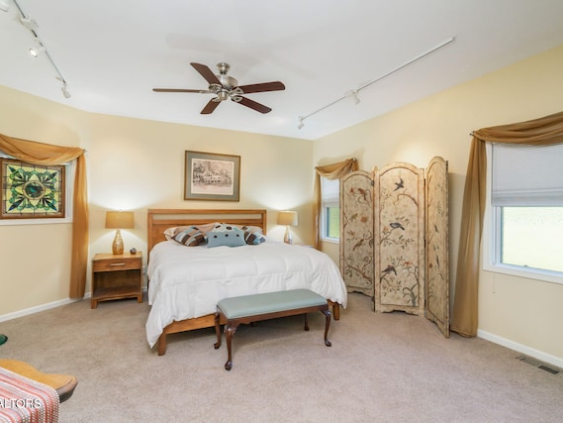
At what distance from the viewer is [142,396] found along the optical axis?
199cm

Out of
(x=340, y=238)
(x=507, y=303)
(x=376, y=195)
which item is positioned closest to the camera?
(x=507, y=303)

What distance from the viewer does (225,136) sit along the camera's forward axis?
5111 mm

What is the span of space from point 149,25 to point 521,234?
12.9ft

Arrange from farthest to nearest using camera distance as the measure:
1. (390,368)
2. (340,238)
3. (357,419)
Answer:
(340,238) → (390,368) → (357,419)

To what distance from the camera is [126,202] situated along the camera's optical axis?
4370mm

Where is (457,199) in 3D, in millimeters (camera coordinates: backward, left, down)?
(-3413, -2067, -140)

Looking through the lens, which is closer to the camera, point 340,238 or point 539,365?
point 539,365

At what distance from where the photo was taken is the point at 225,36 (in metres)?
2.37

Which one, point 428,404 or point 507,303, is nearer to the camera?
point 428,404

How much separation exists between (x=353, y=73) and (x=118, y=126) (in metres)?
3.55

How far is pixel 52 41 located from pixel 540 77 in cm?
443

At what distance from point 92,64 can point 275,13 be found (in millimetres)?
1995

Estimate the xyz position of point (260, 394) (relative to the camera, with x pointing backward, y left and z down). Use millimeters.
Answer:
(-2065, 157, 1351)

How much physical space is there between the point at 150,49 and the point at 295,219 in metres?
3.58

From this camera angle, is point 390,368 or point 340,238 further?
point 340,238

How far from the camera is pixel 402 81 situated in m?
3.27

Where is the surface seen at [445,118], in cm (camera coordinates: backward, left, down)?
(-351, -198, -113)

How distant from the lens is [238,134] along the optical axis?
5.24 meters

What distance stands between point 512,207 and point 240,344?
3.09 m

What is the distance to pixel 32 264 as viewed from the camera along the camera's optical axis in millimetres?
3449

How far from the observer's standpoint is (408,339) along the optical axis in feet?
9.92

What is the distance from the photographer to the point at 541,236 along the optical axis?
110 inches
